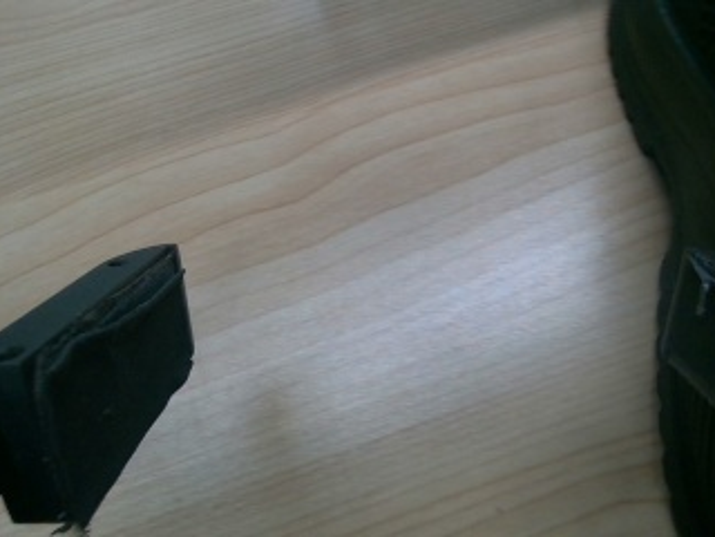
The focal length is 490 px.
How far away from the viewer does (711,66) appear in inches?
4.69

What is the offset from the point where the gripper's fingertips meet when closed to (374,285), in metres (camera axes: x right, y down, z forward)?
(-0.009, 0.009, 0.025)

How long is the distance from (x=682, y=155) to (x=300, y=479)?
4.98 inches

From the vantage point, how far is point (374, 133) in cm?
15.5

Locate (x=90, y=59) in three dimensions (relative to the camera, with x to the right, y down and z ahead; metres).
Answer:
(-0.095, -0.075, 0.180)

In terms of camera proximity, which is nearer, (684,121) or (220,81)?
(684,121)

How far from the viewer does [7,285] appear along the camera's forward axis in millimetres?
143

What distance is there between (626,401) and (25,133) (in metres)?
0.20

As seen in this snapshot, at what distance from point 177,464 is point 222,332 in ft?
0.11

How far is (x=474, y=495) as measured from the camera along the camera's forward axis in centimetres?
10.8

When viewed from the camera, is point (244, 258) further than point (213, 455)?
Yes

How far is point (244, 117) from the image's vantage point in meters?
0.16

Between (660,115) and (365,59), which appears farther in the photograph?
(365,59)

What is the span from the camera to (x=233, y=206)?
5.81 inches

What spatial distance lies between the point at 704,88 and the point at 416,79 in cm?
8.5

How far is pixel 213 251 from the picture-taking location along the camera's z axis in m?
0.14

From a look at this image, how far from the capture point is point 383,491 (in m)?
0.11

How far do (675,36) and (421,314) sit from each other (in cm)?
10.7

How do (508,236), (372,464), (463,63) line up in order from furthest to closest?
(463,63) → (508,236) → (372,464)

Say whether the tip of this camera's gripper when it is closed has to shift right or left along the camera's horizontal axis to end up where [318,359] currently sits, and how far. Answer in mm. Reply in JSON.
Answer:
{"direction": "left", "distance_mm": 24}

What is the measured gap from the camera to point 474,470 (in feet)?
0.36

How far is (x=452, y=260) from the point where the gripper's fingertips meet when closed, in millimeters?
29

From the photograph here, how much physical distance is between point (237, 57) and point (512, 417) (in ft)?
0.49

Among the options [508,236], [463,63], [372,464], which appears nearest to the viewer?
[372,464]

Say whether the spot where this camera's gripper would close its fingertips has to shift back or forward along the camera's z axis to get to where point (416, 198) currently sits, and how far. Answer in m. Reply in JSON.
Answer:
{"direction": "forward", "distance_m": 0.036}

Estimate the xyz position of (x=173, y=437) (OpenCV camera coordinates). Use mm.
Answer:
(-44, 41, 120)

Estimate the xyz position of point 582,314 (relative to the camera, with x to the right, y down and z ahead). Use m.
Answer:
(0.059, 0.012, 0.123)
